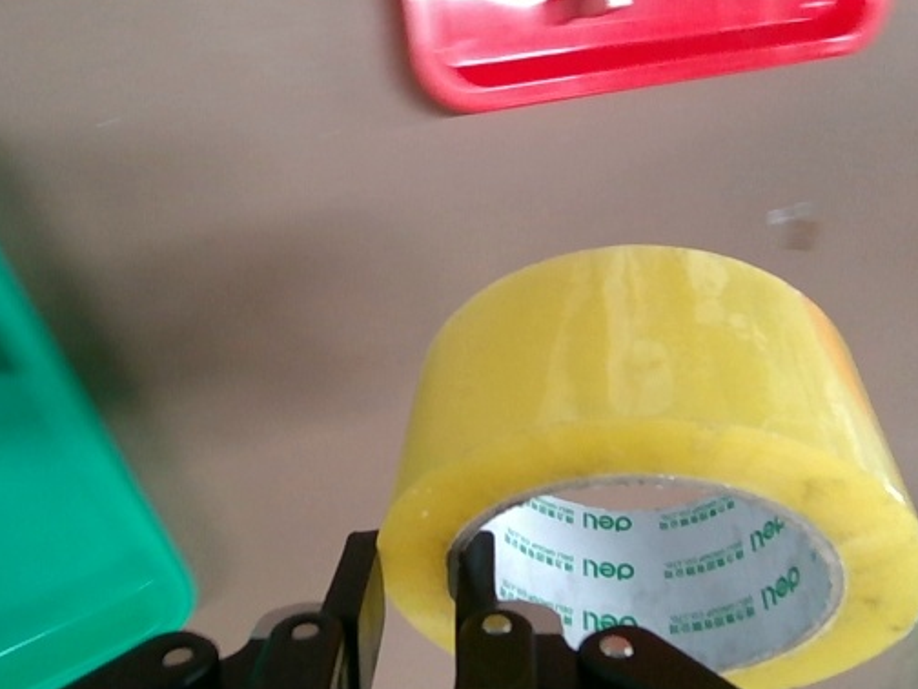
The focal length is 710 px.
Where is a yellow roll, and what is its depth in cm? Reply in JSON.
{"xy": [674, 378], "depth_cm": 12.0}
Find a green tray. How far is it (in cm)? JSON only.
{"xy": [28, 565], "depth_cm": 40.8}
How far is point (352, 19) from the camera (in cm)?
37.6
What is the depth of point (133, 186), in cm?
36.5
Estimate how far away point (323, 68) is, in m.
0.379
